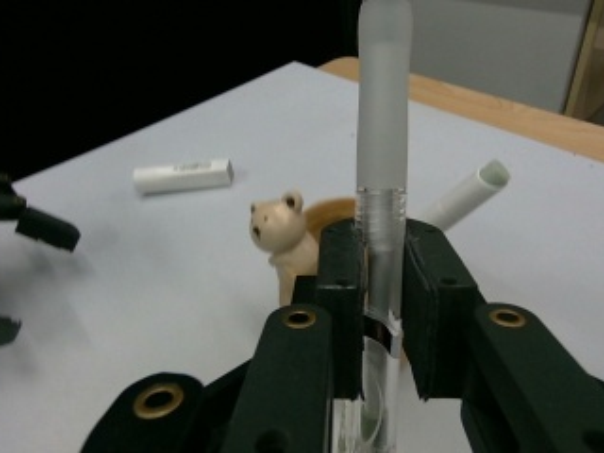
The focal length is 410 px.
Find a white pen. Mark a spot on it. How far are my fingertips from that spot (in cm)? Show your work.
Where the fingertips would meet: pixel (373, 250), depth ≈ 11.2 cm
White pen: pixel (469, 193), depth ≈ 16.6 cm
Forward = object depth − fingertip depth = 16.6 − 11.2 = 5.4 cm
Right of the fingertips ≈ 4.3 cm
Down from the fingertips ≈ -2.0 cm
Distance = √(forward² + right² + down²) = √(5.4² + 4.3² + (-2.0)²) = 7.2 cm
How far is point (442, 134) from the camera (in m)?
0.407
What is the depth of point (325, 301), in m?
0.076
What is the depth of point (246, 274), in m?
0.298
